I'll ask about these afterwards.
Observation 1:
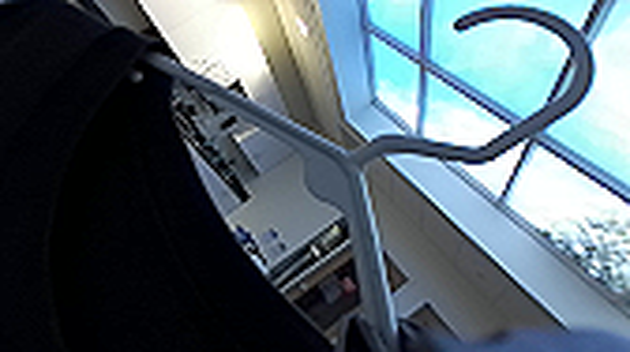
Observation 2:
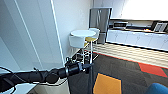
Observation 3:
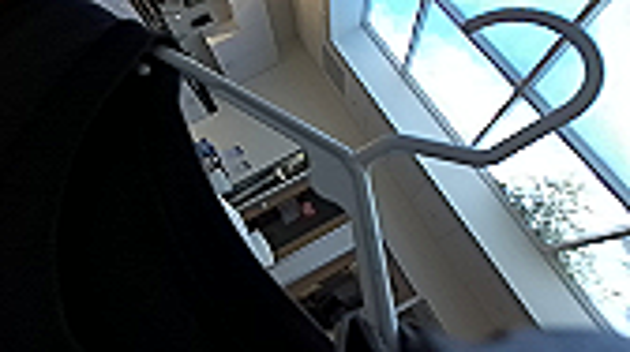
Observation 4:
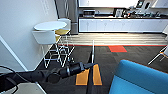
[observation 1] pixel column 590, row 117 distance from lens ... 2.33 m.
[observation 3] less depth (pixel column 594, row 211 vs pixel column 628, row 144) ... Pixel column 628, row 144.
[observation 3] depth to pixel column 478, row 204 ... 3.56 m.
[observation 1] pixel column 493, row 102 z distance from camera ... 2.97 m.
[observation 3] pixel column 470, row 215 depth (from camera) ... 3.53 m.
